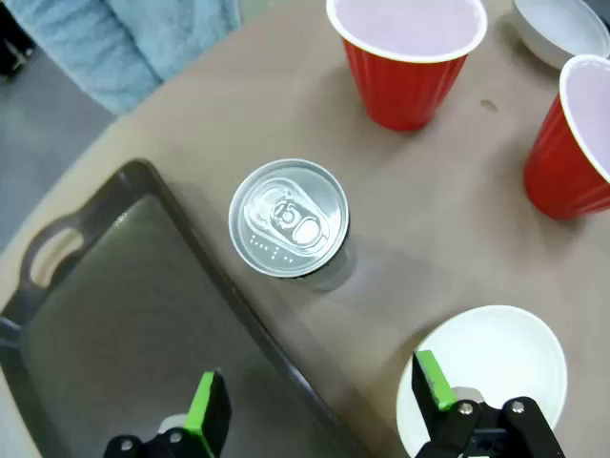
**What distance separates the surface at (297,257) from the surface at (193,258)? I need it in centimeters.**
11.9 cm

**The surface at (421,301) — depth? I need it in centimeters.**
23.3 cm

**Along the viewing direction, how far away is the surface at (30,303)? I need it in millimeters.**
244 mm

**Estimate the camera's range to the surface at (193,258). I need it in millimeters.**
245 mm

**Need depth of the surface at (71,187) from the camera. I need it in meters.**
0.272 m

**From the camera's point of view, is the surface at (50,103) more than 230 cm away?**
no

